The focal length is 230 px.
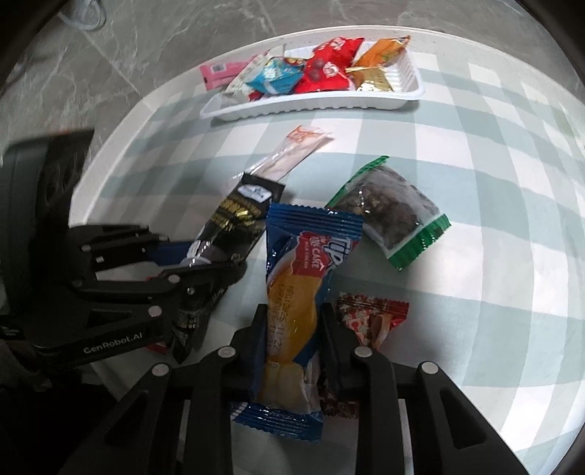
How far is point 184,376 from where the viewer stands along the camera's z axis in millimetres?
68

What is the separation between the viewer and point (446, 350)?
0.10m

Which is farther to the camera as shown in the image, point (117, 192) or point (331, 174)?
point (117, 192)

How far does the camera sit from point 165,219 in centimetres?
22.5

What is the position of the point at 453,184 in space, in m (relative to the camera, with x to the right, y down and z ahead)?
(0.124, -0.051, 0.135)

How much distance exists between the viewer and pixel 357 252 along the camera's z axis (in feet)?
0.47

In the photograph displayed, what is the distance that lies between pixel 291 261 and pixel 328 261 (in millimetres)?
19

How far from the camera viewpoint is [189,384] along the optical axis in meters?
0.06

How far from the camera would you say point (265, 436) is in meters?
0.11

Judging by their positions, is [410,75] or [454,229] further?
[410,75]

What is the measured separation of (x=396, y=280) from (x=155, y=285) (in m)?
0.14

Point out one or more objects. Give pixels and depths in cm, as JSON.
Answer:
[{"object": "red wrapped candy", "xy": [369, 318], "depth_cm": 11.1}, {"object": "black packet", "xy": [238, 216], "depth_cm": 14.7}]

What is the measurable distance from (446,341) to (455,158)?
0.14 m

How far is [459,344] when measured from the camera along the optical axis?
0.325 ft

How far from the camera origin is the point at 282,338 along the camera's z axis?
9.7cm

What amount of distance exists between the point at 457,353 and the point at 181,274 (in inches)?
6.88

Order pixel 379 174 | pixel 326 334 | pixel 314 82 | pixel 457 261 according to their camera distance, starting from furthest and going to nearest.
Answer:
pixel 314 82 → pixel 379 174 → pixel 457 261 → pixel 326 334

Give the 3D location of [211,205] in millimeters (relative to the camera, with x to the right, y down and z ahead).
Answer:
(-80, -43, 205)
